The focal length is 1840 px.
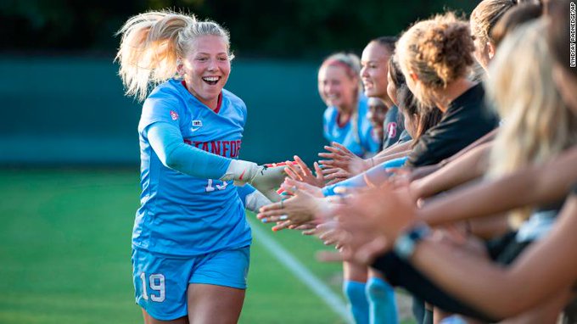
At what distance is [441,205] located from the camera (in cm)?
550

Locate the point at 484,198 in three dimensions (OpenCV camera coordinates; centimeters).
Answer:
(56, 10, 525)

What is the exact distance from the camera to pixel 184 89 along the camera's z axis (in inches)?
404

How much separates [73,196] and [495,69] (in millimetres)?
25530

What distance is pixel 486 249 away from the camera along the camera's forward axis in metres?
6.32

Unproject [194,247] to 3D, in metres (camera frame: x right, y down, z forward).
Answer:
(-0.51, 0.46, 9.92)

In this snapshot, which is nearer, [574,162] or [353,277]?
[574,162]

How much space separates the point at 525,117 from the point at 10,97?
34923 millimetres

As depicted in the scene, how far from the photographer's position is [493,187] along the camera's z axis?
5.22m

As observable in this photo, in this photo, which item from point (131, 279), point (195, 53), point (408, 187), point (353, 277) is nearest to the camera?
point (408, 187)

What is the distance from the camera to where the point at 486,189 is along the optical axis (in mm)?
5246

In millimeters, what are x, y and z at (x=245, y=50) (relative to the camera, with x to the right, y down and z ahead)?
(-1201, -3128, 51625)

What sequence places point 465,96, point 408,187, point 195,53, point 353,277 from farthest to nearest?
1. point 353,277
2. point 195,53
3. point 465,96
4. point 408,187

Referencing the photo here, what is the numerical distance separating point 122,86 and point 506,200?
117ft

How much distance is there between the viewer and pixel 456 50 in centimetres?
796

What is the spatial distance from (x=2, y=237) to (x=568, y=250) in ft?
60.7

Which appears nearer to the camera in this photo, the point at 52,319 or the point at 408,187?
the point at 408,187

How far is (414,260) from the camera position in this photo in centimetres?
501

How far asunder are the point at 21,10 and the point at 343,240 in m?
41.9

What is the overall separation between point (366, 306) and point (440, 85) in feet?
16.2

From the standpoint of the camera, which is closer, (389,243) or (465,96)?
(389,243)

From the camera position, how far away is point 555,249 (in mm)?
4676

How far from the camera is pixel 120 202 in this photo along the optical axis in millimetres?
29328
